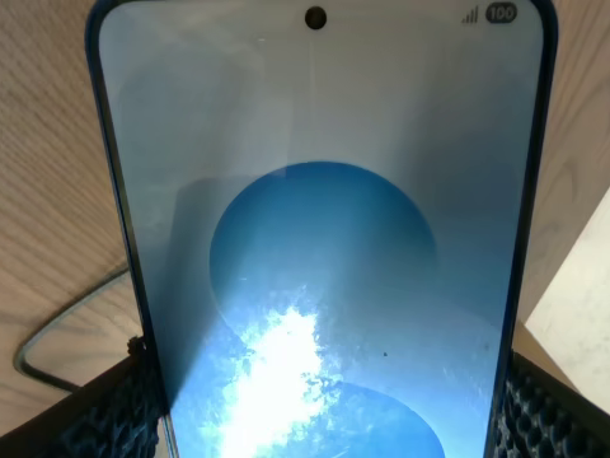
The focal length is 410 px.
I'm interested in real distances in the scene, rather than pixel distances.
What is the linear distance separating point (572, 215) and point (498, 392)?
544 millimetres

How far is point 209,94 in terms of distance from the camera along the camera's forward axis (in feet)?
0.23

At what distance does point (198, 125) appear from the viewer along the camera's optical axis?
72 mm

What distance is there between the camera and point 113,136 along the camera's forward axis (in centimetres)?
7.5

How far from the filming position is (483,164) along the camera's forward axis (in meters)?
0.07

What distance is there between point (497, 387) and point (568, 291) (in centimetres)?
78.3

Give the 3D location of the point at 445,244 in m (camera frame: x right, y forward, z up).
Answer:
(0.026, 0.075, -0.003)

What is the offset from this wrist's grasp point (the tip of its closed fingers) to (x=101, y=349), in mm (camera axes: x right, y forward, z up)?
(-153, 212, -53)

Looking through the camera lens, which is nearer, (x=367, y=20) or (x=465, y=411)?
(x=367, y=20)

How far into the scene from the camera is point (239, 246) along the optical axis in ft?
0.26

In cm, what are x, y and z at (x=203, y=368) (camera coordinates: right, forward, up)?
(-2.2, 9.0, -3.0)

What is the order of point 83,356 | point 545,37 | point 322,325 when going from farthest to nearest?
point 83,356, point 322,325, point 545,37

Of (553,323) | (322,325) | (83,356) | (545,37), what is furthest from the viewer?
(553,323)

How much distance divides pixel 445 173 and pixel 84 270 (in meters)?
0.23

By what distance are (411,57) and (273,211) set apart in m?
0.04

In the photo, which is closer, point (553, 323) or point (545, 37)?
point (545, 37)

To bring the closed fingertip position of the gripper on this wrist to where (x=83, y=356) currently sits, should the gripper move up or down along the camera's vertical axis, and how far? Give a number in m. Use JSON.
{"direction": "down", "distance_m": 0.058}

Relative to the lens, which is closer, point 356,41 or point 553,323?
point 356,41

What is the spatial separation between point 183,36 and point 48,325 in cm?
25.6

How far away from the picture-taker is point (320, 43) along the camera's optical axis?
0.216ft

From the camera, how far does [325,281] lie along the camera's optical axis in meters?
0.08

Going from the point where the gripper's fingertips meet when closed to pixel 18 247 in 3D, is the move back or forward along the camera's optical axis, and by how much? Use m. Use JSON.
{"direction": "forward", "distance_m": 0.117}

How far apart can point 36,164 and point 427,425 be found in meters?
0.18

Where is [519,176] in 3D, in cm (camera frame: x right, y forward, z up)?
(3.7, 7.0, 0.9)

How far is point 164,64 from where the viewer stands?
70 millimetres

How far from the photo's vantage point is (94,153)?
0.623 feet

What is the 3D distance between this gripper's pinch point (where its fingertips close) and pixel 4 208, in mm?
177
